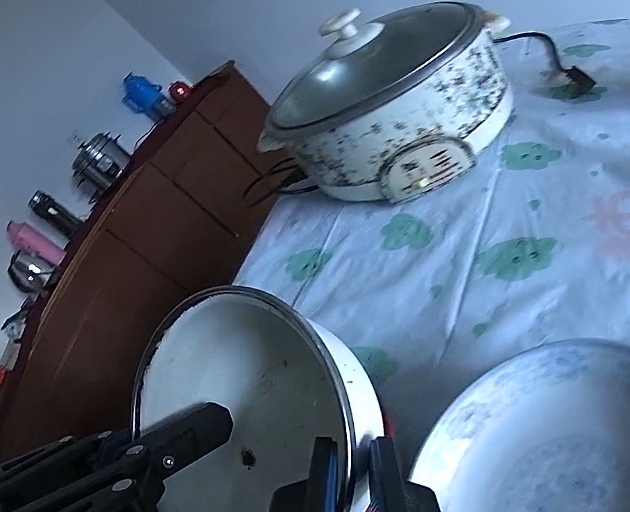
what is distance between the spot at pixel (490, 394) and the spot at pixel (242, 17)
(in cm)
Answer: 229.2 cm
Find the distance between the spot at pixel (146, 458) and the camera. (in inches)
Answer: 5.1 in
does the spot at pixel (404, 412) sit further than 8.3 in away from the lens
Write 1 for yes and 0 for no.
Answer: 1
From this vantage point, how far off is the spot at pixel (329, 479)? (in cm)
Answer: 9.4 cm
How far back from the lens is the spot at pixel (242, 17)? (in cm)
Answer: 199.4 cm
